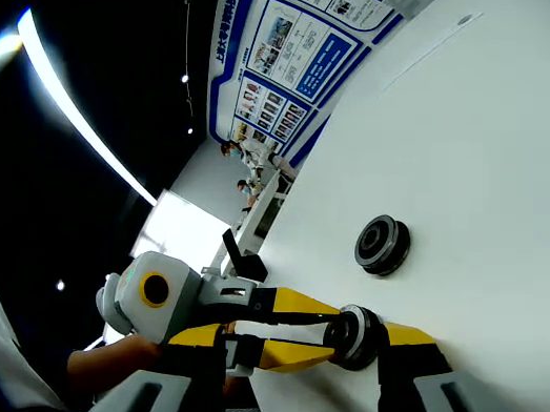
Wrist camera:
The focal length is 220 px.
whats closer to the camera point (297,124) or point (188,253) Point (297,124)
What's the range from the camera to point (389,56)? 0.51 metres
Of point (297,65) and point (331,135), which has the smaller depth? Point (331,135)
